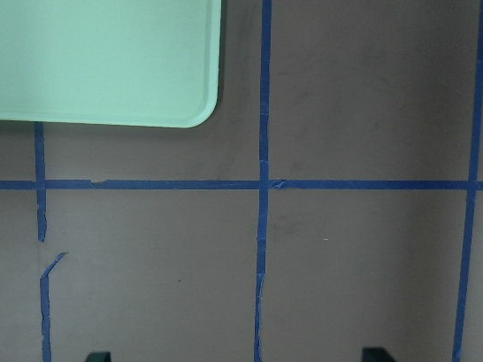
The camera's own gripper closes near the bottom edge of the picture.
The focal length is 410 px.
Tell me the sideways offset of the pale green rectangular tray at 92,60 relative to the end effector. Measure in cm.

Should be 13 cm to the left.

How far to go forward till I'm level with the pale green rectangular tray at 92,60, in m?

About 0.29 m.

